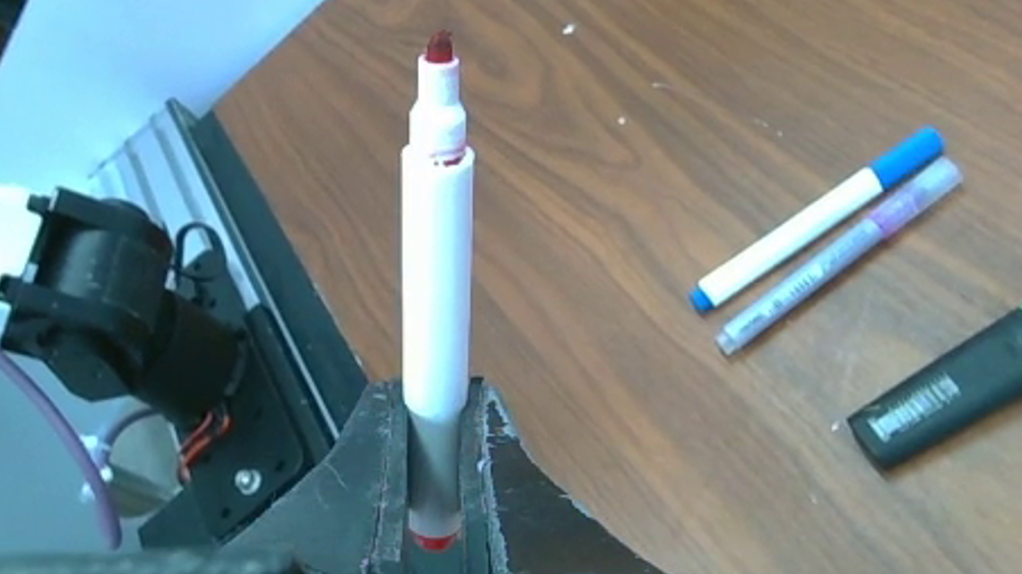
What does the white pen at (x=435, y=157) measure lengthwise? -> Roughly 72 mm.
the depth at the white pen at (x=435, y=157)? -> Roughly 109 mm.
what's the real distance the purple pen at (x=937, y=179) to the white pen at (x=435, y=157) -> Somewhere around 326 mm.
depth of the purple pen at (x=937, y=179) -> Roughly 362 mm.
